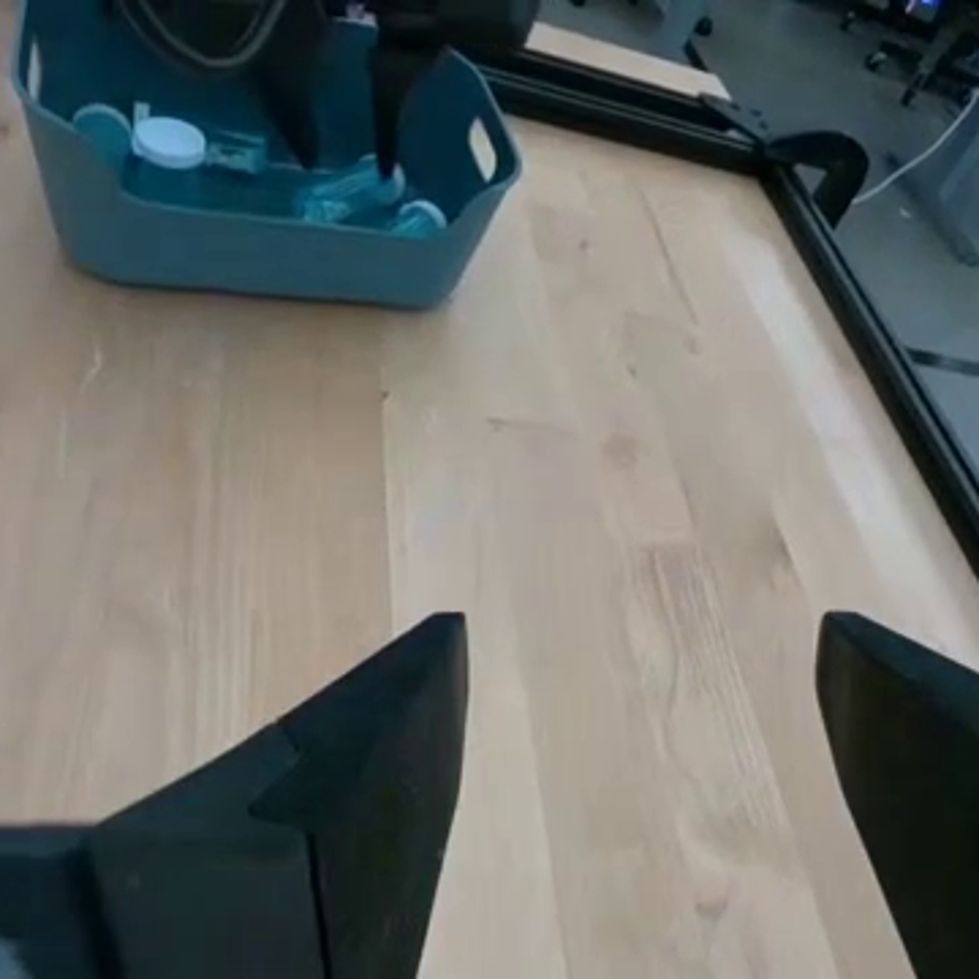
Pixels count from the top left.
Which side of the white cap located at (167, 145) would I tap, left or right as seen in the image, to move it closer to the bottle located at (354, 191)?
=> left
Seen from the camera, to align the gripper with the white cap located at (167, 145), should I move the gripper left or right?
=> left
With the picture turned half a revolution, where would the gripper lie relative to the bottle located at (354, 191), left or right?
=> left
